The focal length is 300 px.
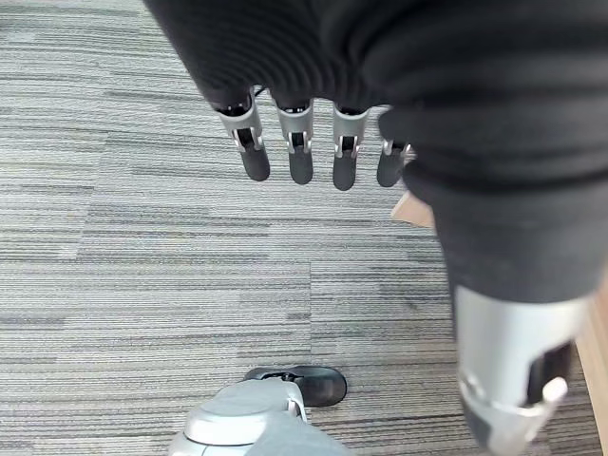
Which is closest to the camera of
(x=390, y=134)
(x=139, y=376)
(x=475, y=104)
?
(x=475, y=104)

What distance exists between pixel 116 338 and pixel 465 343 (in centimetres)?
54.8

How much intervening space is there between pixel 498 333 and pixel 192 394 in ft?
1.645

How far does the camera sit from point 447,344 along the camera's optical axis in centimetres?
50.5

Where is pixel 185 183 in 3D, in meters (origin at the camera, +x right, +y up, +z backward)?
(-0.238, 0.118, -0.572)

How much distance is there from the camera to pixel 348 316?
20.06 inches

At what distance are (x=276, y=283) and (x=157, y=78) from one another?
513 millimetres

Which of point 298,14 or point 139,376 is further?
point 139,376

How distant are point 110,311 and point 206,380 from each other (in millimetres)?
195

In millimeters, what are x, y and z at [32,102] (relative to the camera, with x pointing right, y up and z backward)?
(-552, 285, -592)

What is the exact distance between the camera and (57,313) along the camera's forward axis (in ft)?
1.587

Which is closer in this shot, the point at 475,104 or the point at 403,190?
the point at 475,104

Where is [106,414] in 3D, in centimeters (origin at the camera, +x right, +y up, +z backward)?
(-30.4, -25.3, -45.0)

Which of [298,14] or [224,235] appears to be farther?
[224,235]

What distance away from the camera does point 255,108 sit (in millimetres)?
123

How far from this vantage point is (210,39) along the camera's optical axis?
72mm

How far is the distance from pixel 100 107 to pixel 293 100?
2.279 feet

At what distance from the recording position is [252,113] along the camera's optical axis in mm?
124

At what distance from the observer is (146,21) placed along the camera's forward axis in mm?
681

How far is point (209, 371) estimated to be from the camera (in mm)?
473

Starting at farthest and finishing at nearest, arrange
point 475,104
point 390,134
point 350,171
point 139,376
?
point 139,376 → point 350,171 → point 390,134 → point 475,104

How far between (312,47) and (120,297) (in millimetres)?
548

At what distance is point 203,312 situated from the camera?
50.1 centimetres
